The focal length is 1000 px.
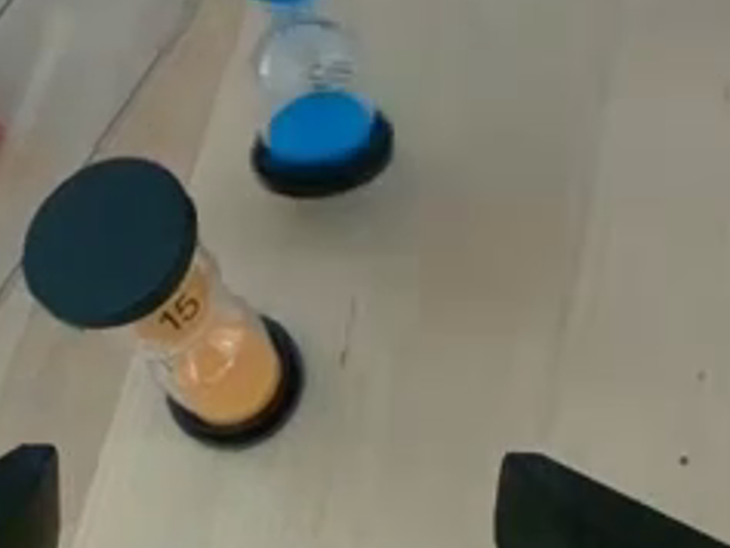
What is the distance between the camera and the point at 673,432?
291 millimetres

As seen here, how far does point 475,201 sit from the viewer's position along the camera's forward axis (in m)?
0.339

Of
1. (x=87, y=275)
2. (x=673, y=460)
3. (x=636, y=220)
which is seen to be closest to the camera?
(x=87, y=275)

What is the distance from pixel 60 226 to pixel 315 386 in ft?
0.354

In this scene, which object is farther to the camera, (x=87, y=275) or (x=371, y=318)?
(x=371, y=318)

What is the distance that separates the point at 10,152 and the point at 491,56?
7.64 inches

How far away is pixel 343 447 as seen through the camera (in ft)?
1.013

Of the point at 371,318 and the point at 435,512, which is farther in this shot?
the point at 371,318

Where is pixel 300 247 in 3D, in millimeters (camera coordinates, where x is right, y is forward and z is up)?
(-23, 346, 9)

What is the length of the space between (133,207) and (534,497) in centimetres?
16.7

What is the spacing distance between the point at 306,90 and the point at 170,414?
11.4 cm

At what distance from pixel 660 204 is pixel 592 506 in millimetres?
243

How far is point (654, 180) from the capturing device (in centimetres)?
32.9

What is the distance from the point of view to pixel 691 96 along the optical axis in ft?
1.114

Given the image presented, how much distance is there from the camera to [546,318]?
12.38 inches

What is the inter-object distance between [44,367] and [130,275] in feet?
0.431

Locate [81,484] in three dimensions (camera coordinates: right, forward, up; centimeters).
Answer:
(-9.5, 32.2, -7.1)

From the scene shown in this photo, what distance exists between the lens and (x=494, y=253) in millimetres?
329

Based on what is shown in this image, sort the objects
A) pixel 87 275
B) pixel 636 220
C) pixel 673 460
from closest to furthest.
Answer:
1. pixel 87 275
2. pixel 673 460
3. pixel 636 220

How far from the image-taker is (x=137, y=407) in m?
0.331

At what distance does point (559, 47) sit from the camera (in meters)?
0.360

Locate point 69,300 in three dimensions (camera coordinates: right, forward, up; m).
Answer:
(-0.072, 0.236, -0.006)
